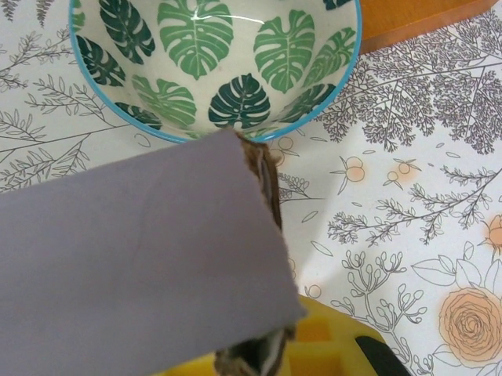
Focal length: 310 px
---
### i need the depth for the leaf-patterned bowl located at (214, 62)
~17.3 cm.

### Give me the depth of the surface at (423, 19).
~18.2 cm.

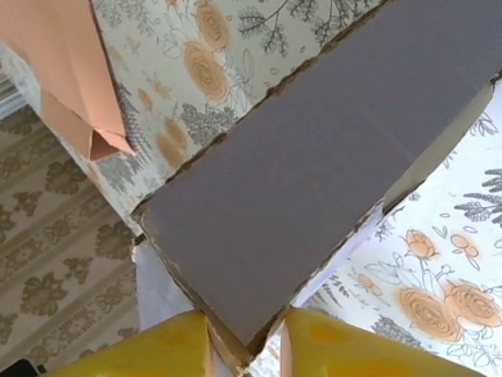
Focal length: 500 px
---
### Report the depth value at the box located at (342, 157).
~9.7 cm.

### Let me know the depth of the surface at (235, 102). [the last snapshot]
~30.8 cm.

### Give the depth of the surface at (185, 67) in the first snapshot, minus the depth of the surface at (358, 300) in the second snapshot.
-17.8 cm.

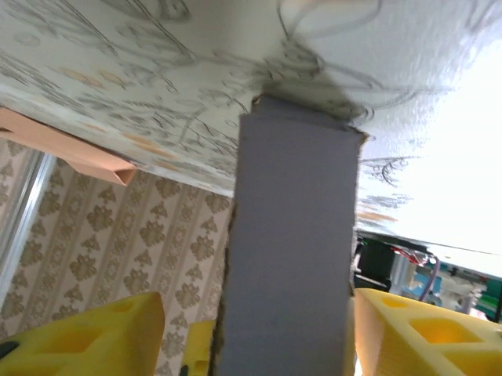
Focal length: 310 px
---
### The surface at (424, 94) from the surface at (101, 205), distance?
~87.6 cm.

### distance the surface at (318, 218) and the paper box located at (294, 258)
~1.1 cm.

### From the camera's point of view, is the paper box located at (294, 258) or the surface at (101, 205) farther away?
The surface at (101, 205).

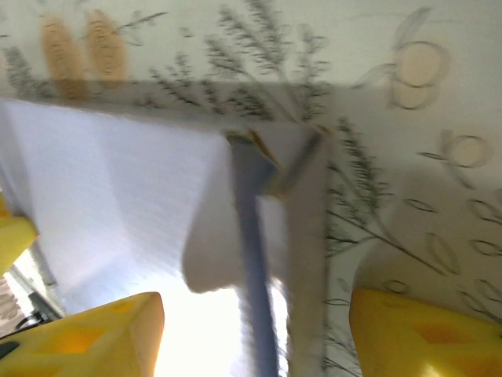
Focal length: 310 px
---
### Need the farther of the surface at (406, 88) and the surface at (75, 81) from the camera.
The surface at (75, 81).

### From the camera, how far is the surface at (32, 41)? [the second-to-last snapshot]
~8.7 cm.

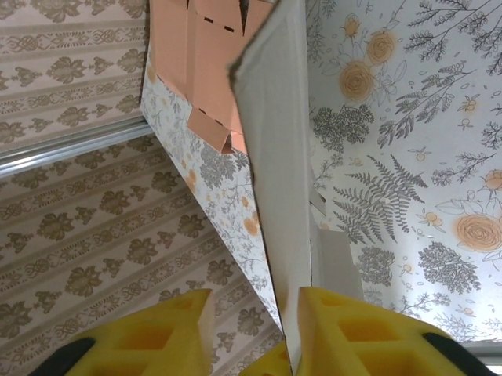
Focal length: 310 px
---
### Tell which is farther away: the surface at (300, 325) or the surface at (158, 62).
The surface at (158, 62).

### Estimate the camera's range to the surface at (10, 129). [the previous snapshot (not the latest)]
~15.5 cm.

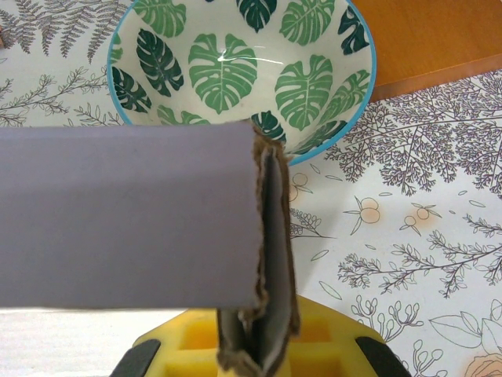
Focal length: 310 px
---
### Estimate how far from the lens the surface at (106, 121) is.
~18.9 cm.

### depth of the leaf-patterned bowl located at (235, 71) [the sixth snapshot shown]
~18.8 cm.

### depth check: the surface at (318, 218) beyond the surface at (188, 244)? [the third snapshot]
No.

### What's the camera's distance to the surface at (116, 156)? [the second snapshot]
~58.9 cm.

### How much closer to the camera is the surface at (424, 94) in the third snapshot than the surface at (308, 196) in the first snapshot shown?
11.8 cm.

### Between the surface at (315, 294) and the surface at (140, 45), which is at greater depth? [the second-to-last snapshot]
The surface at (140, 45).

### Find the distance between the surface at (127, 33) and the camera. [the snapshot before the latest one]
~60.8 cm.

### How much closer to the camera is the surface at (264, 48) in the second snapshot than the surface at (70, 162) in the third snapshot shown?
23.1 cm.

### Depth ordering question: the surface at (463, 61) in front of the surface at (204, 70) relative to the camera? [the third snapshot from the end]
Yes.

